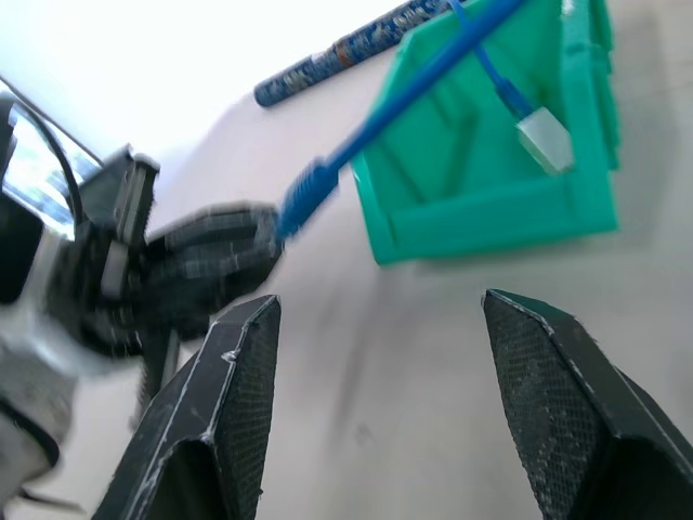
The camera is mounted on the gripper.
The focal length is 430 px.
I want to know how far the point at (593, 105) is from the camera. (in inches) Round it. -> 7 inches
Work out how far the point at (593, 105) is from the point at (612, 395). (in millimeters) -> 148 millimeters
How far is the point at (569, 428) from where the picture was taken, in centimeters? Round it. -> 7 centimeters
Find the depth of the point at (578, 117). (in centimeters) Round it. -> 17 centimeters
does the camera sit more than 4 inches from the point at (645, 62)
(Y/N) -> Y
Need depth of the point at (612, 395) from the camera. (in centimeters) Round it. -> 6 centimeters
